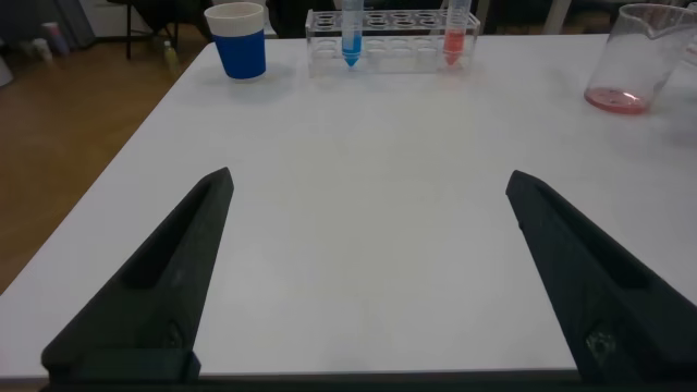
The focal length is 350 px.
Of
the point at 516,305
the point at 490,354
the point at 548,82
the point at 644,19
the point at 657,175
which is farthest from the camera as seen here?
the point at 548,82

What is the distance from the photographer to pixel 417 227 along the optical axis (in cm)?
29.6

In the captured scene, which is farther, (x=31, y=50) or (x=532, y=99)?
(x=31, y=50)

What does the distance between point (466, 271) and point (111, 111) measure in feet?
7.27

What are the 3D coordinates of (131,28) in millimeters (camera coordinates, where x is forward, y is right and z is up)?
(2448, -1486, 1167)

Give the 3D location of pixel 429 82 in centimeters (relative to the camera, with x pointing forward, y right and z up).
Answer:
(49.8, 12.3, 16.0)

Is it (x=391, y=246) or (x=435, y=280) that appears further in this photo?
(x=391, y=246)

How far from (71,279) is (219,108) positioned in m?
0.26

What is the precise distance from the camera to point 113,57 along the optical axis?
250.8 centimetres

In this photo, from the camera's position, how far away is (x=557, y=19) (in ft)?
5.43

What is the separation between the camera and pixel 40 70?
2.36 m

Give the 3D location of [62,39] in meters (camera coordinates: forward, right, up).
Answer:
(2.528, -2.035, 1.127)

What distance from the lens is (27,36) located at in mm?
2513

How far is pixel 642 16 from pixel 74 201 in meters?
1.74

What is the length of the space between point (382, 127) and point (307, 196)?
0.14 m

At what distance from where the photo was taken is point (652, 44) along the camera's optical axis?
1.200 ft

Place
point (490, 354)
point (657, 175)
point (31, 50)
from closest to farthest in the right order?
point (490, 354) < point (657, 175) < point (31, 50)

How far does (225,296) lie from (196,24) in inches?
104.84

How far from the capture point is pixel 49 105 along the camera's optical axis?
78.87 inches

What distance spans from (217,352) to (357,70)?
0.43 m

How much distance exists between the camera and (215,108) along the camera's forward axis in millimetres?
449

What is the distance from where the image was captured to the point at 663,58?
37.1 centimetres
